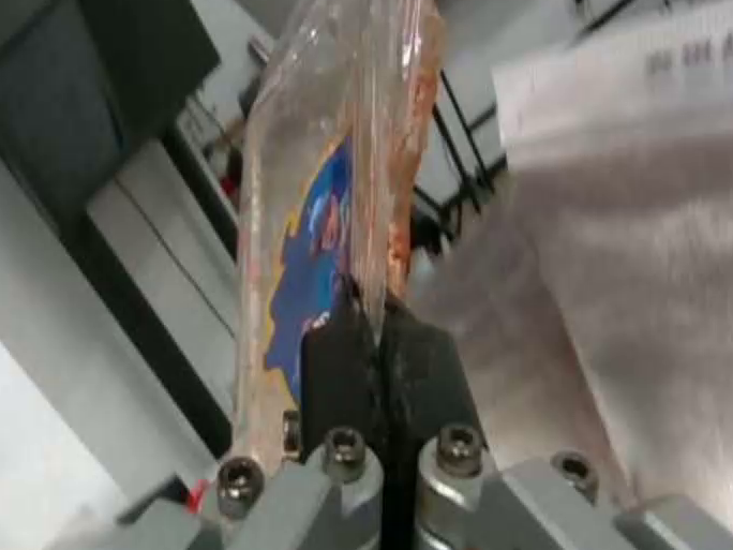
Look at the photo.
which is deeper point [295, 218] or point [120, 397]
Point [120, 397].
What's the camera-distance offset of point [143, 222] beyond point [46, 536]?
19.7cm.
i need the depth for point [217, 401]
91.7cm.
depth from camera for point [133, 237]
94.9cm.
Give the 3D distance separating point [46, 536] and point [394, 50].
91.4cm.
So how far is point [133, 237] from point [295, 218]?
88.0cm.
